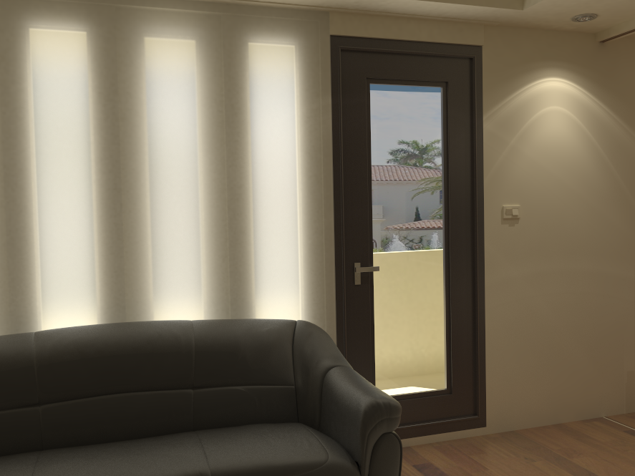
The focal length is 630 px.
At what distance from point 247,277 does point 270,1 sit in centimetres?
151

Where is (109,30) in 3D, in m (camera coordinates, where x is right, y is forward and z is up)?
(-1.06, 3.27, 1.06)

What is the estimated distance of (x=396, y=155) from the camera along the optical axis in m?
3.87

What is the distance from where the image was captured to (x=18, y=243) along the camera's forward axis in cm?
316

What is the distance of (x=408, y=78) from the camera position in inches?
151

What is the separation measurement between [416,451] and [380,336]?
0.71m

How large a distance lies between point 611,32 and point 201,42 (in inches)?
103

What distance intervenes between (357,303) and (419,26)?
1.70 m

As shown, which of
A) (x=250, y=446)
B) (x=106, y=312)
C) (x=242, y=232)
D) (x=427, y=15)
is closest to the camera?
(x=250, y=446)

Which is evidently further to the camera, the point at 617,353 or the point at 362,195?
the point at 617,353

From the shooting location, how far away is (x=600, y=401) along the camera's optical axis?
171 inches

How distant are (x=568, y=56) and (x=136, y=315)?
10.4ft

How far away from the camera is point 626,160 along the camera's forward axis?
14.2 feet

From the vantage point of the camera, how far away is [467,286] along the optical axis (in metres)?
4.01

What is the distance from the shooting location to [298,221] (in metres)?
3.61

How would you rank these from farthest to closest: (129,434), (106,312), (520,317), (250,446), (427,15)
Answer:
(520,317) → (427,15) → (106,312) → (129,434) → (250,446)

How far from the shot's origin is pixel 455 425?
13.1 ft

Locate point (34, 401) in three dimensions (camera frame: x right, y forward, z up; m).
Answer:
(-1.25, 2.81, -0.72)

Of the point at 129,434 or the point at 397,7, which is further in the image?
the point at 397,7

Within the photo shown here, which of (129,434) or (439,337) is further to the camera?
(439,337)

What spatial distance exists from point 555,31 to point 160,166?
2.68 m

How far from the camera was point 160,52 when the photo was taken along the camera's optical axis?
3.35 meters

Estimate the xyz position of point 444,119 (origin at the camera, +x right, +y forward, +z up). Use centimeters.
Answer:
(79, 394, 73)
